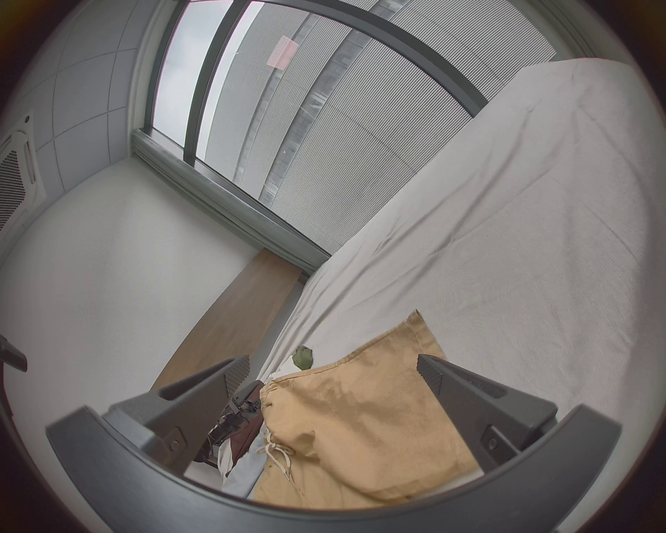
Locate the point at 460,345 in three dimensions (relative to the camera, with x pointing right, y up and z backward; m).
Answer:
(0.155, -0.095, -0.179)

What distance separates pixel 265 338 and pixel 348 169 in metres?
1.21

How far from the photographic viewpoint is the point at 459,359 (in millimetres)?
169

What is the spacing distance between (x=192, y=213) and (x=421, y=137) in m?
1.82

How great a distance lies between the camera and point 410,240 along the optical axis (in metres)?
0.45

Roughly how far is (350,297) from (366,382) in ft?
1.03

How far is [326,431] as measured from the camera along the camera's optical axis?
0.23 meters

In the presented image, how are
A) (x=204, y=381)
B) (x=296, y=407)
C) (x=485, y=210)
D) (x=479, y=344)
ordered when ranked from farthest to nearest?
(x=296, y=407) > (x=485, y=210) > (x=479, y=344) > (x=204, y=381)

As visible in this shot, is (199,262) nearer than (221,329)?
No

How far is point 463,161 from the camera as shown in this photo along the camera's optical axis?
417mm

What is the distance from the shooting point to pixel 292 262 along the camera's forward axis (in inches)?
58.11

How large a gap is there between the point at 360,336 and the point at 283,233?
1.11 m

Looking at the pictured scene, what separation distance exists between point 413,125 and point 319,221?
86.9cm

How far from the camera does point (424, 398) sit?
16.8 centimetres

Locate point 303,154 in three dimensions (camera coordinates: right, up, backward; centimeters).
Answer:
(-18.6, 72.6, -103.6)

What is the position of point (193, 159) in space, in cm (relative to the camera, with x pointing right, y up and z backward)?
(-127.2, 98.4, -123.2)

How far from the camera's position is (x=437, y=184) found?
1.641 feet

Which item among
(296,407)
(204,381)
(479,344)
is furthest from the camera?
(296,407)

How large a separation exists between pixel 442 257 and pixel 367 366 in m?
0.24

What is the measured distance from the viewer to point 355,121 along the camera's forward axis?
0.83 m

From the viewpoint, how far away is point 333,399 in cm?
28.5

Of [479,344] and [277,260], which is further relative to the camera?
[277,260]
